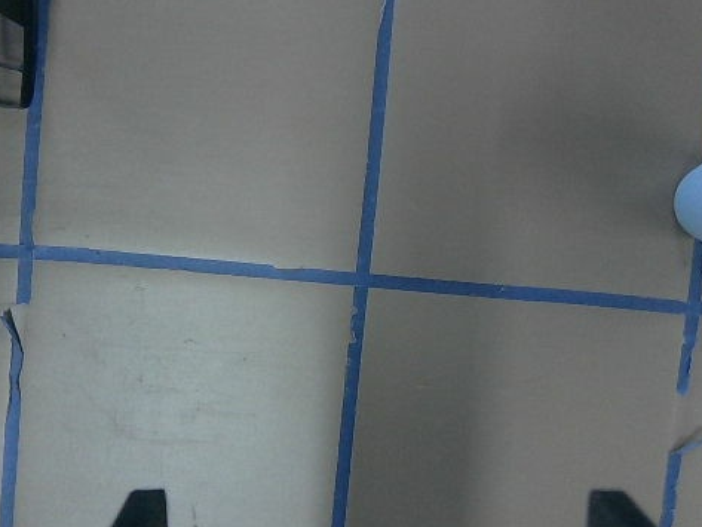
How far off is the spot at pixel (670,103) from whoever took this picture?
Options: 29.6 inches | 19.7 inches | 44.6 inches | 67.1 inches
19.7 inches
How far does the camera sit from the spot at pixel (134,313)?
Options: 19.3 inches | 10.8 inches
19.3 inches
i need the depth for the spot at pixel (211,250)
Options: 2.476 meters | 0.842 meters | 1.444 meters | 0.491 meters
0.491 meters
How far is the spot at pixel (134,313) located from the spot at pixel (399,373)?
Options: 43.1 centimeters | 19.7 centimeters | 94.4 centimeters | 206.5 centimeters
19.7 centimeters
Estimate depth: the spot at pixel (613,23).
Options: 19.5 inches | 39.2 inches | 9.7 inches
19.5 inches
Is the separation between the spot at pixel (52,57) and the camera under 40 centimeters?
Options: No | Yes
No
